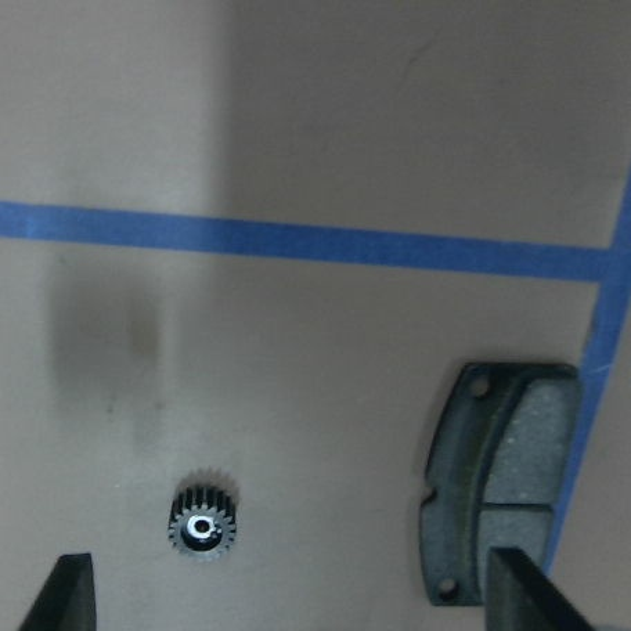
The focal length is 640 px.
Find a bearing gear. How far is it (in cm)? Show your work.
Pixel: (202, 511)
Edges: (202, 486), (202, 559)
Size in the image = 559 − 486 = 73 px
True size ≈ 2.3 cm
Distance = focal length × true size / size in the image = 640 × 2.3 / 73 = 20.2 cm
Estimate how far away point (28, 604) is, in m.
0.223
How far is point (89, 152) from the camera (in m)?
0.176
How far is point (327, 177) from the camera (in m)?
0.179
